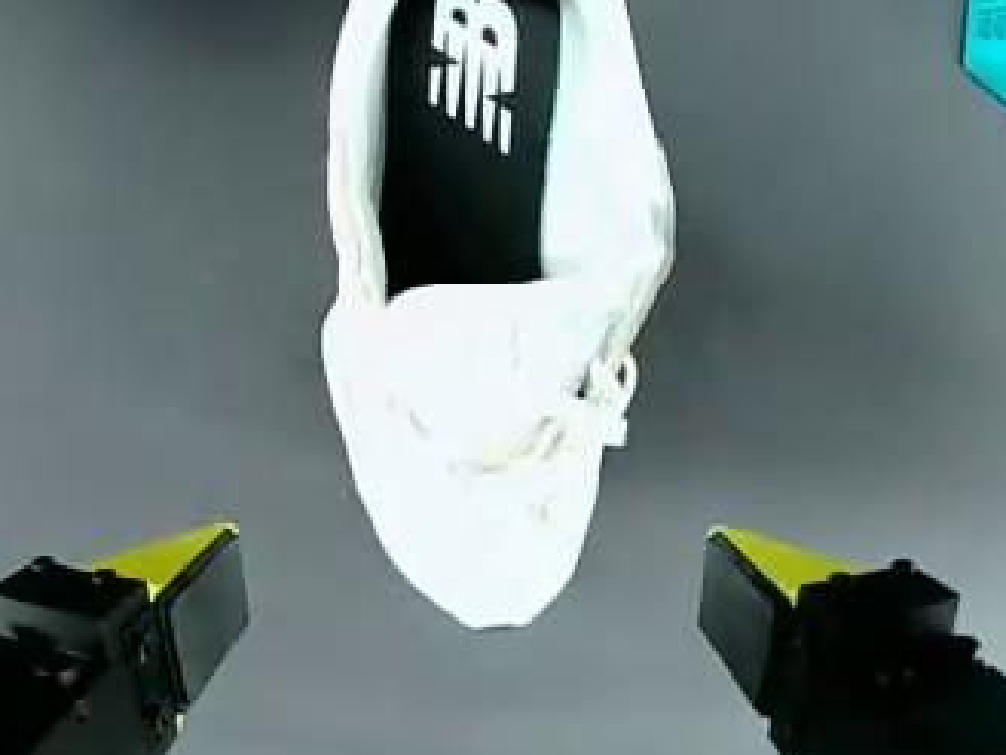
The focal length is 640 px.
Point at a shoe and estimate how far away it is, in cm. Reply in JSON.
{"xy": [499, 191], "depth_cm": 22.1}
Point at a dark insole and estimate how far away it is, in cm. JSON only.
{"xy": [478, 22], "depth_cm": 20.6}
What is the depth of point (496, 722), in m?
0.33
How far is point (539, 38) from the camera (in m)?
0.21
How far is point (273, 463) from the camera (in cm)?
27.5
